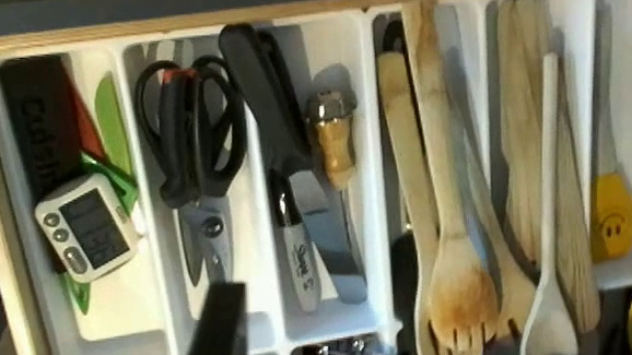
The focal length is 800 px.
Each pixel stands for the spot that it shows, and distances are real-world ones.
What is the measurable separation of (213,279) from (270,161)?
11.8 centimetres

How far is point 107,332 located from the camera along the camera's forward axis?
68.7 centimetres

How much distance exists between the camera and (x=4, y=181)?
0.59 meters

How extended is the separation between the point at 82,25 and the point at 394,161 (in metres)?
0.28

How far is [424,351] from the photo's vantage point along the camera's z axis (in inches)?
26.83

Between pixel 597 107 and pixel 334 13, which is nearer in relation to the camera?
pixel 334 13

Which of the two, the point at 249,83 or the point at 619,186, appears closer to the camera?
the point at 249,83

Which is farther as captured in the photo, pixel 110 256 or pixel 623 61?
pixel 623 61

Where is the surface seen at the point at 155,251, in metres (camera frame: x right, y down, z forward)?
(-0.130, 0.061, 0.648)

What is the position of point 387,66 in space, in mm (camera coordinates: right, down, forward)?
(56, -87, 640)

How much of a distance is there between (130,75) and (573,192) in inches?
15.28

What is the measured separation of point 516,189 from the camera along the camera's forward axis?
0.70 metres

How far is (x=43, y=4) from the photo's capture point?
52.8 centimetres

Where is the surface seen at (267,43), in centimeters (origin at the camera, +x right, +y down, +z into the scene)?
(-3.7, -10.2, 62.1)

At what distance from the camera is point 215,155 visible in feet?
2.12

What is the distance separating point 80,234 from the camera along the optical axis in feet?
2.07

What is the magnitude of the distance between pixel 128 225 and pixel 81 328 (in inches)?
4.10

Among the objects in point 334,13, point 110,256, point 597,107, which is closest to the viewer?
point 334,13

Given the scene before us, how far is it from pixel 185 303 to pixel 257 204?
0.11m

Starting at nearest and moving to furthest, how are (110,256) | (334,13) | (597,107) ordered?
(334,13) < (110,256) < (597,107)

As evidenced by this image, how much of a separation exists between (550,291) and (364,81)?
24.6cm

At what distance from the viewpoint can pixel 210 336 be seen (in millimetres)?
136

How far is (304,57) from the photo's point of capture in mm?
652
